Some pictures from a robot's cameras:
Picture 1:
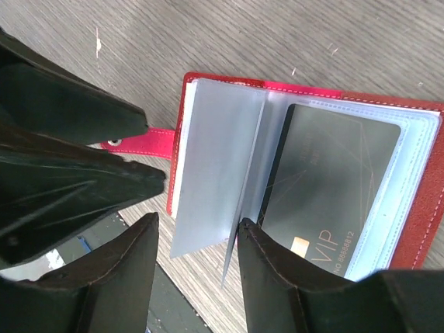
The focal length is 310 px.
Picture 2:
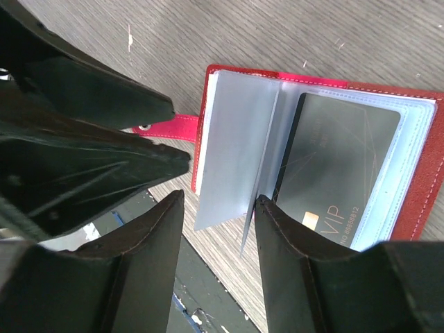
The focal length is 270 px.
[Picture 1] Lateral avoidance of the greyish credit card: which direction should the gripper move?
Left
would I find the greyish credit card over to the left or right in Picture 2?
Right
